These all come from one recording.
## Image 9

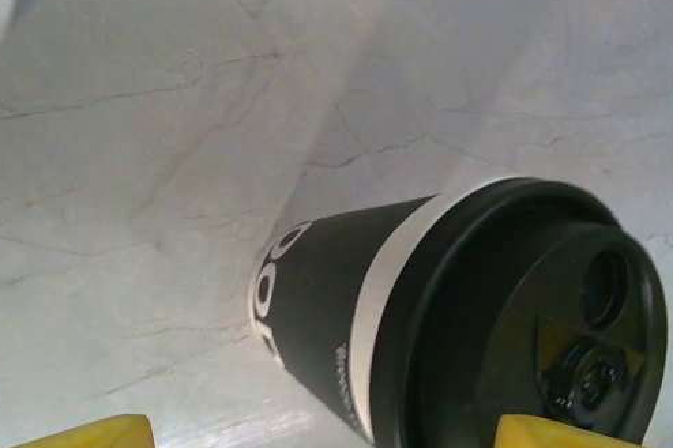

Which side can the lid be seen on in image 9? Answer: right
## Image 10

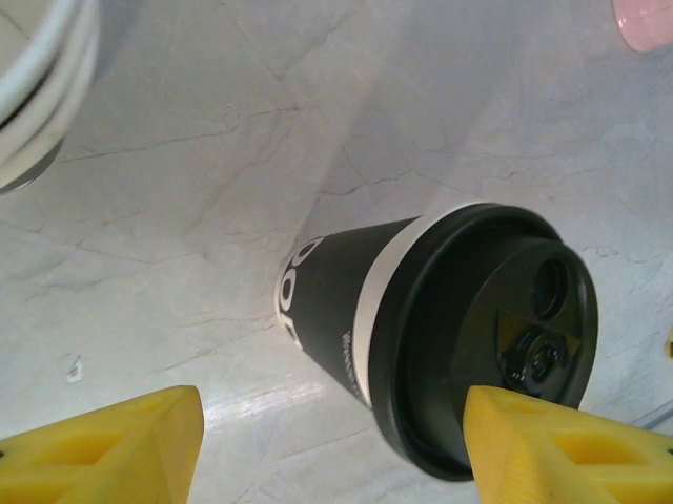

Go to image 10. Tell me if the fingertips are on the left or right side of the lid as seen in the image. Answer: left
